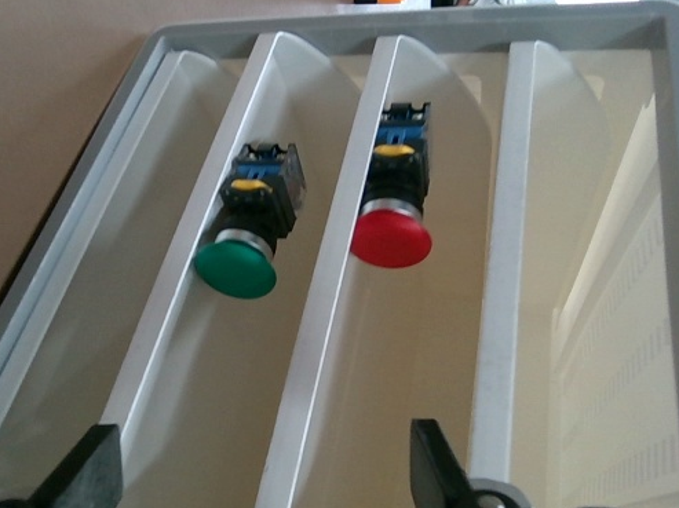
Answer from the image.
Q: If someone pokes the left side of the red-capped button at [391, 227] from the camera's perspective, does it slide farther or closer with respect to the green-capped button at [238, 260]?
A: farther
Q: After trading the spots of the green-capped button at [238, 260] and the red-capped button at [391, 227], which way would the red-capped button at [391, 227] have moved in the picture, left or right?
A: left
